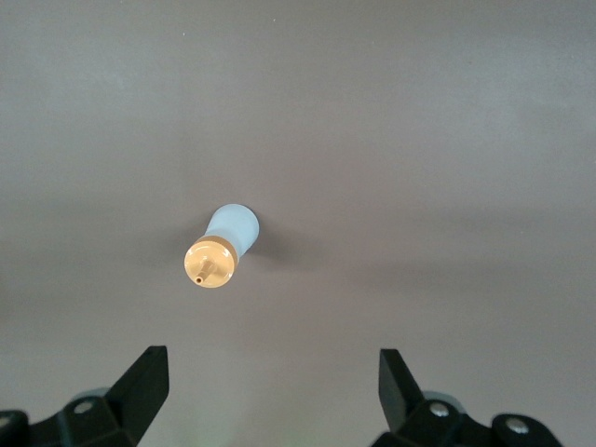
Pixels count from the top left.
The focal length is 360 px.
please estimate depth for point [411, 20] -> 0.456 m
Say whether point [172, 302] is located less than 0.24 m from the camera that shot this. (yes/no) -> no
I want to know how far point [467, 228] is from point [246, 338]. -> 0.375 m
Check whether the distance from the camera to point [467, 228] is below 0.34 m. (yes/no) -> no
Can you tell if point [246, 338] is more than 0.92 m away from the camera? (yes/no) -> no
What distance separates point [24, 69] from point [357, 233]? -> 0.504 m
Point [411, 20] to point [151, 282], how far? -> 0.517 m
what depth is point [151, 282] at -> 0.549 m
